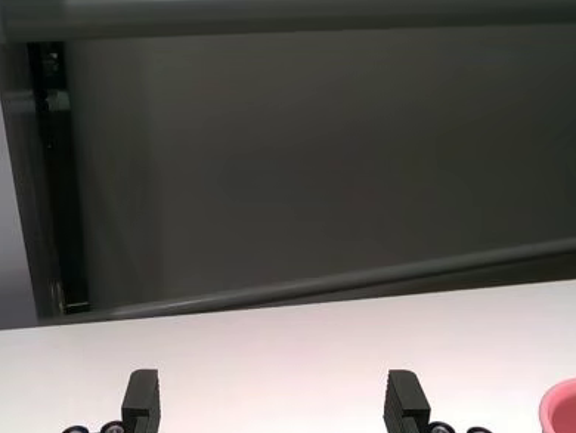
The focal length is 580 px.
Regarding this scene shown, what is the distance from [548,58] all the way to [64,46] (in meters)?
0.786

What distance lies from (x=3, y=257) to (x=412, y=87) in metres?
0.691

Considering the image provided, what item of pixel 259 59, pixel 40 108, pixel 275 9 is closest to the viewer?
pixel 275 9

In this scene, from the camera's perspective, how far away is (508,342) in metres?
0.414

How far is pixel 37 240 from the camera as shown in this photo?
582mm

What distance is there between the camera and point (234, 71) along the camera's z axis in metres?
0.830

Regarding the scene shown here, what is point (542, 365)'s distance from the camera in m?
0.386

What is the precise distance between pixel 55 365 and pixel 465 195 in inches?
32.70

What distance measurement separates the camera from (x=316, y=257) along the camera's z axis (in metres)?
0.976

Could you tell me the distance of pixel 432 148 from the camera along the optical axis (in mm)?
989

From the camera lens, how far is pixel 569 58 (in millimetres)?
1035

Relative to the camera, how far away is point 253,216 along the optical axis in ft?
2.986

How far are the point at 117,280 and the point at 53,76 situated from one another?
1.026 ft

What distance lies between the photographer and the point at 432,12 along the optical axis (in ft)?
2.269

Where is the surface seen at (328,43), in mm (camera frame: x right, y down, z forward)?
(59, -255, 868)

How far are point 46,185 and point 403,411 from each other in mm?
734

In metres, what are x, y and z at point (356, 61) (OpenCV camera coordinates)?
(0.103, -0.235, 0.894)

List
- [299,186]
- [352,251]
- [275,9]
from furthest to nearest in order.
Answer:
[352,251] > [299,186] > [275,9]

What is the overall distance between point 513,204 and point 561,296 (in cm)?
64.5

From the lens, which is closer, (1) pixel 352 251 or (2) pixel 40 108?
(2) pixel 40 108

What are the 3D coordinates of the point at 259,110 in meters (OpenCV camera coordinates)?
(-0.044, -0.157, 0.861)

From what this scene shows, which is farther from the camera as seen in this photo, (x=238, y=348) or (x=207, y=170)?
(x=207, y=170)
